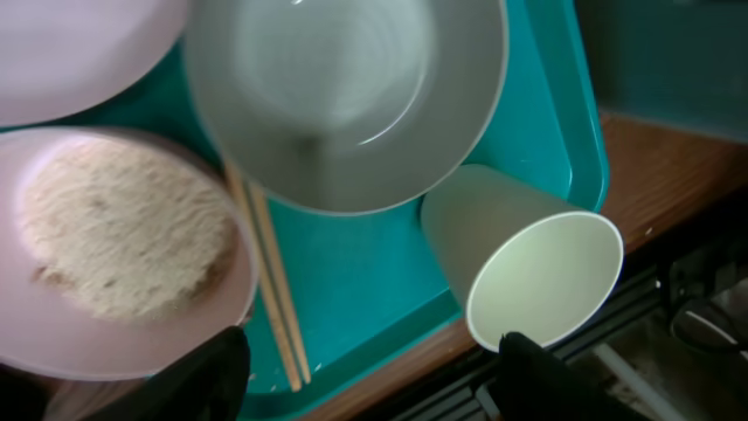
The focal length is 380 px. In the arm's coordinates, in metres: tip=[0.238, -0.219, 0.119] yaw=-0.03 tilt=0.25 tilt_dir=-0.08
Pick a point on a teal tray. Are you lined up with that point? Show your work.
Teal tray: pixel (372, 297)
Spot straight below the gripper: (329, 211)
Error right in the image ≈ 0.032 m
Error up in the image ≈ -0.094 m
Image right, in the arm's axes = (cos(yaw), sin(yaw)) = (cos(-0.03), sin(-0.03)) = (1.000, -0.030)
Image up, in the arm's axes = (-sin(yaw), cos(yaw)) = (0.030, 1.000)
Move = error right × image right + error up × image up = 0.032 × (1.000, -0.030) + (-0.094) × (0.030, 1.000) = (0.029, -0.095) m
Target = tip + move = (0.238, -0.219) + (0.029, -0.095) = (0.267, -0.314) m
Distance to move = √(0.029² + (-0.095)²) = 0.099 m
Lined up (within 0.02 m)? 0.099 ≥ 0.02, so no
